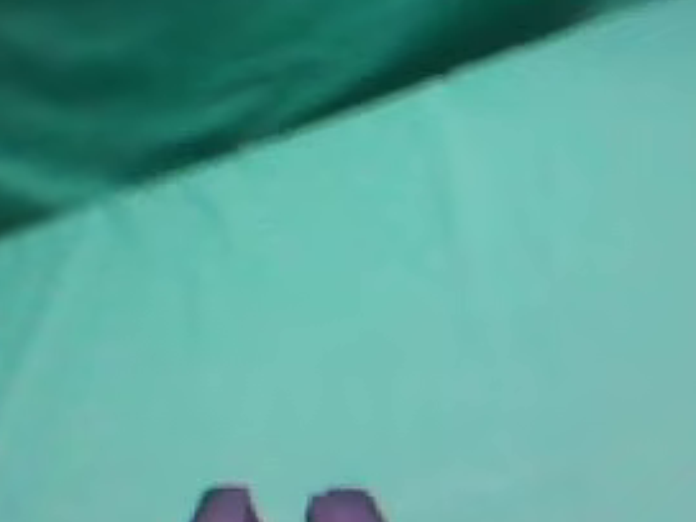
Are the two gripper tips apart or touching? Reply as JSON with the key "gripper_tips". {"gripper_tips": "apart"}
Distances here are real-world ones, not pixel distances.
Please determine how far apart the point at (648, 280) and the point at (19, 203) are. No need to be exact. Measured in 3D, the distance from the point at (648, 280) to the point at (19, 203) is 48 centimetres.
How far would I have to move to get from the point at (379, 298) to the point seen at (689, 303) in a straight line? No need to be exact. The estimated distance from the point seen at (689, 303) to the point at (379, 298) is 14 centimetres.
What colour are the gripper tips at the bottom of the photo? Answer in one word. Purple
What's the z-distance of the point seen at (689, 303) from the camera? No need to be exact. In this image, the depth of the point seen at (689, 303) is roughly 46 centimetres.
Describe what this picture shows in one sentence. A blurry close view of a pale blue-green surface with a darker green area across the top left, and two purplish gripper tips at the bottom edge.
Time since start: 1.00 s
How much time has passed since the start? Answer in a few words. 1.00 s
